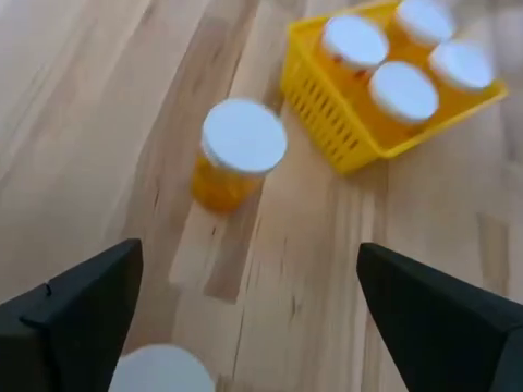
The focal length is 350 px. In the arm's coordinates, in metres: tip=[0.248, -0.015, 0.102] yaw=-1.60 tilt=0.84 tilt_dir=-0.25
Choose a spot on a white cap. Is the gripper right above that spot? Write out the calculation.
White cap: pixel (244, 136)
Where the gripper would land: (197, 314)
Offset right in the picture ≈ 0.011 m
Offset up in the picture ≈ 0.078 m
Picture right, in the arm's axes = (cos(yaw), sin(yaw)) = (cos(-1.60), sin(-1.60)) = (-0.029, -1.000)
Picture up, in the arm's axes = (-sin(yaw), cos(yaw)) = (1.000, -0.029)
Move = offset right × picture right + offset up × picture up = 0.011 × (-0.029, -1.000) + 0.078 × (1.000, -0.029) = (0.078, -0.013) m
Target = tip + move = (0.248, -0.015) + (0.078, -0.013) = (0.326, -0.028) m
Length of the move = √(0.078² + (-0.013)²) = 0.079 m
Lined up (within 0.02 m)? 0.079 ≥ 0.02, so no
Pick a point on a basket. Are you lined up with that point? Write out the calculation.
Basket: pixel (348, 142)
Where the gripper would land: (197, 314)
Offset right in the picture ≈ 0.095 m
Offset up in the picture ≈ 0.110 m
Picture right, in the arm's axes = (cos(yaw), sin(yaw)) = (cos(-1.60), sin(-1.60)) = (-0.029, -1.000)
Picture up, in the arm's axes = (-sin(yaw), cos(yaw)) = (1.000, -0.029)
Move = offset right × picture right + offset up × picture up = 0.095 × (-0.029, -1.000) + 0.110 × (1.000, -0.029) = (0.107, -0.098) m
Target = tip + move = (0.248, -0.015) + (0.107, -0.098) = (0.355, -0.113) m
Length of the move = √(0.107² + (-0.098)²) = 0.145 m
Lined up (within 0.02 m)? 0.145 ≥ 0.02, so no
